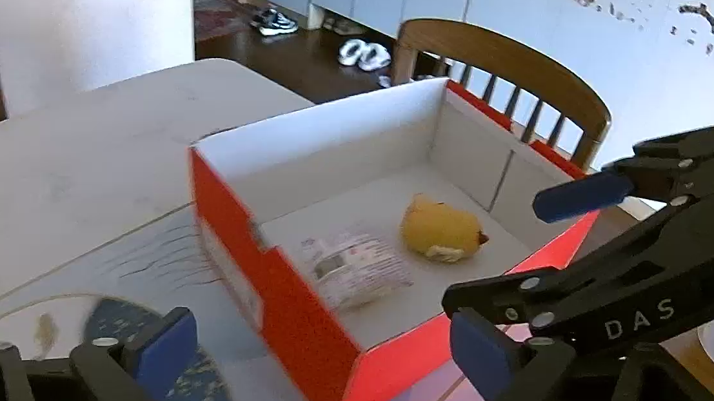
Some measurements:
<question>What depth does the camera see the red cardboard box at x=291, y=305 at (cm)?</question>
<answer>About 27.5 cm.</answer>
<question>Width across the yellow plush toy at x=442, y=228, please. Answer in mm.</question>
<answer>About 50 mm.</answer>
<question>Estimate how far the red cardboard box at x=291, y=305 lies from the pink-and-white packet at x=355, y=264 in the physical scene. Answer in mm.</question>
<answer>About 92 mm.</answer>
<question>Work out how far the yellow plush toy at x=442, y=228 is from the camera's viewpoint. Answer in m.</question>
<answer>About 0.395 m.</answer>
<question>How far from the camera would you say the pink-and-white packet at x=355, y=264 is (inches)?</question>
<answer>About 14.0 in.</answer>
